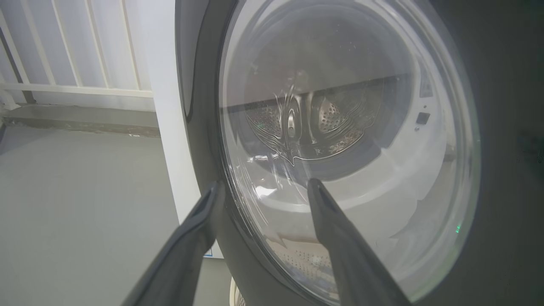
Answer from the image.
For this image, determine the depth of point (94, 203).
731 mm

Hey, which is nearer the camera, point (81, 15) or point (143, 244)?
point (143, 244)

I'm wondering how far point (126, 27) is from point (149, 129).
539 mm

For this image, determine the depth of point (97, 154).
1017 mm

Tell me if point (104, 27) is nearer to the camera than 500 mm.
no

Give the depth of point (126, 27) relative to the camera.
1039 mm

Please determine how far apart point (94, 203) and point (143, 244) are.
298 mm

